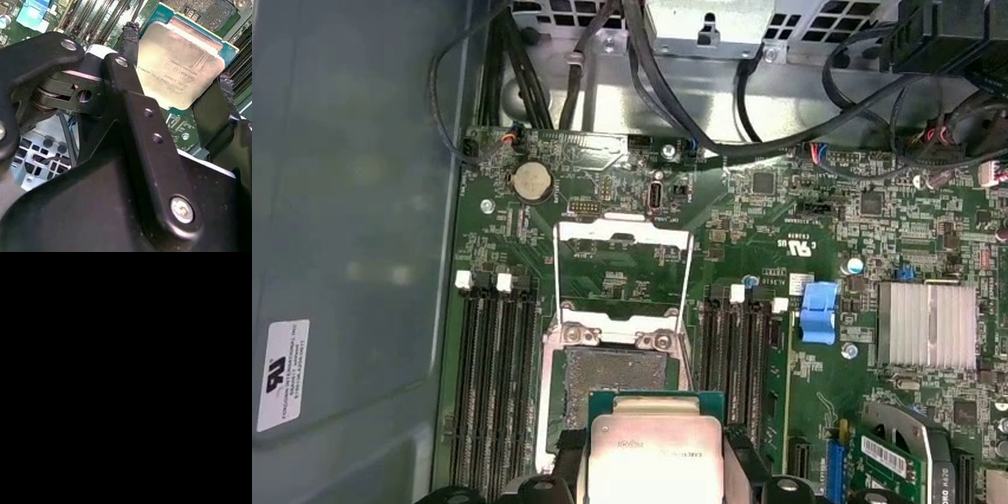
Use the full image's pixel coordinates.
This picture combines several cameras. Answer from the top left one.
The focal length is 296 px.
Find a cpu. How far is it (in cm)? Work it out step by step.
Pixel: (181, 71)
Edges: (139, 38), (209, 84)
Size in pixels = sqrt((209 - 139)^2 + (84 - 38)^2) = 84 px
True size ≈ 4.3 cm
Distance from the camera = focal length * true size / size in pixels = 296 * 4.3 / 84 = 15.2 cm
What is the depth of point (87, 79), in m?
0.10
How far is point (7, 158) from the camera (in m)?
0.06
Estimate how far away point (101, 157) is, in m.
0.07
